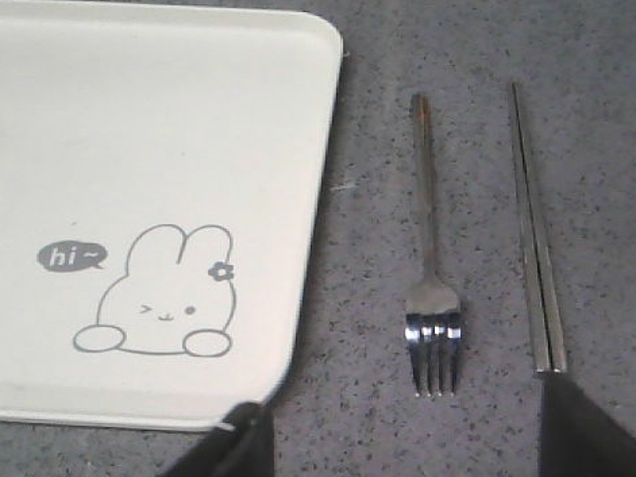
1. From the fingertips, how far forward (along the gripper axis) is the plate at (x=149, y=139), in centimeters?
about 26.1 centimeters
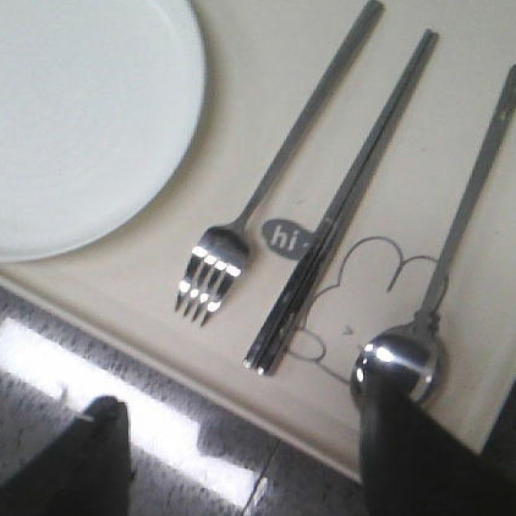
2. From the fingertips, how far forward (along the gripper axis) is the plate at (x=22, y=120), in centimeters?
about 21.5 centimeters
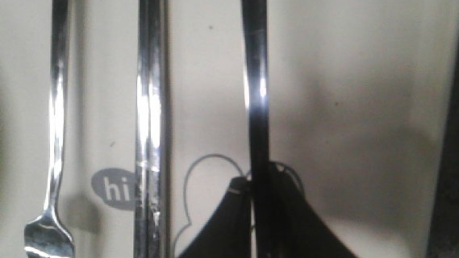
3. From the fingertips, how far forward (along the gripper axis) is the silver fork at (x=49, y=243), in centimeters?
about 3.1 centimeters
